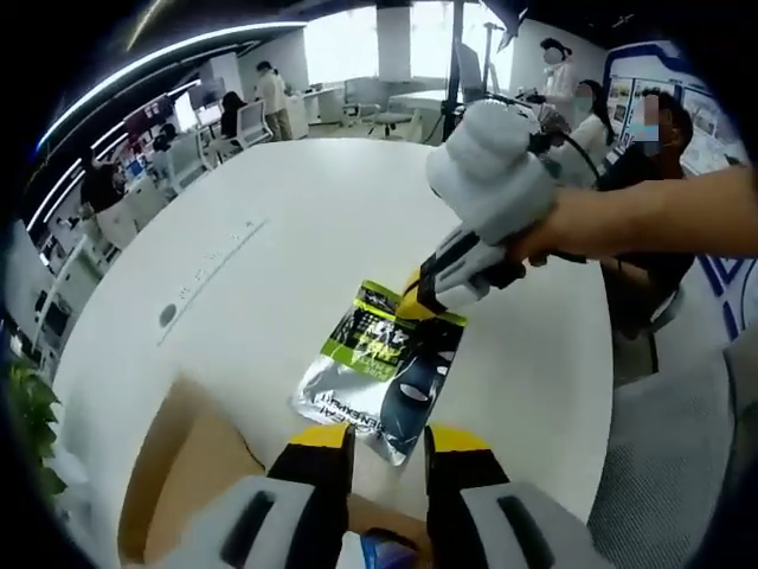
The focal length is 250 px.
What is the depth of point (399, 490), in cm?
16.5
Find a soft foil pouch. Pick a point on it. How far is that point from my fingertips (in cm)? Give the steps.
Where the fingertips would meet: at (386, 406), depth ≈ 12.4 cm
Soft foil pouch: at (374, 378), depth ≈ 22.1 cm
Ahead = object depth - fingertip depth = 22.1 - 12.4 = 9.7 cm
Right of the fingertips ≈ -1.2 cm
Down from the fingertips ≈ 1.2 cm
Straight-line distance = √(ahead² + right² + down²) = √(9.7² + (-1.2)² + 1.2²) = 9.8 cm
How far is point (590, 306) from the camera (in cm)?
26.2
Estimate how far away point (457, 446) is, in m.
0.090
